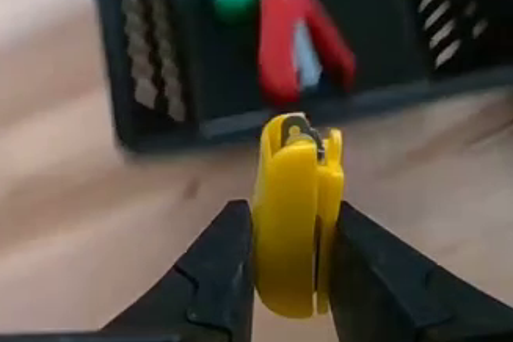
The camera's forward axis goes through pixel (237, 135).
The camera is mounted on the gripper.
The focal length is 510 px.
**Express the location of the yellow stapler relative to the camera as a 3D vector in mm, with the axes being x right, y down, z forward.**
(10, 16, 93)

